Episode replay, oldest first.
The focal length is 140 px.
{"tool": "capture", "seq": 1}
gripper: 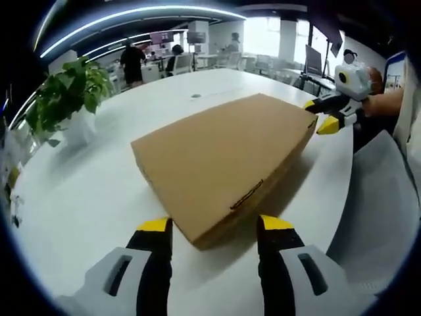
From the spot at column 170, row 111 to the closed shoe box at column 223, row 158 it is 15 inches.
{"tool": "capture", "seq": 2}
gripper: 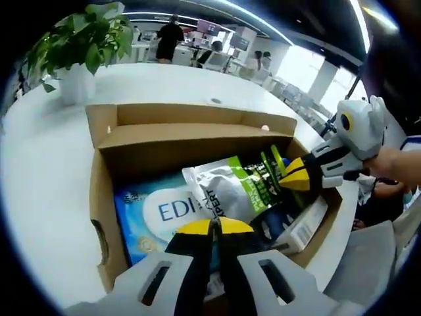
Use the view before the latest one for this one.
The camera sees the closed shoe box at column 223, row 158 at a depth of 6 inches.
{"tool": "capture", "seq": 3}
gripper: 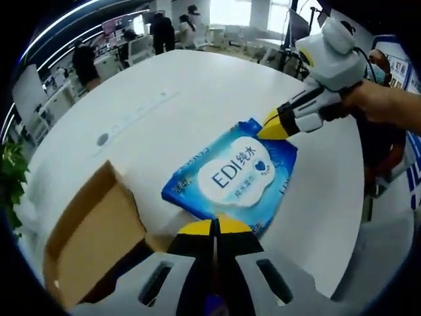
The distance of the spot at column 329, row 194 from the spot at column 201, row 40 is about 125 inches.
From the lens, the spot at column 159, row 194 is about 8 inches away.
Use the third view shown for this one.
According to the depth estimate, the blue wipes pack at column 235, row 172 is 6 inches from the camera.
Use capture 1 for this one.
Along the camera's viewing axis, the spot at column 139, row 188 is 9 inches out.
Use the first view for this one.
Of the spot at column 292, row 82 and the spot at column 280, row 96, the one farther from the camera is the spot at column 292, row 82.
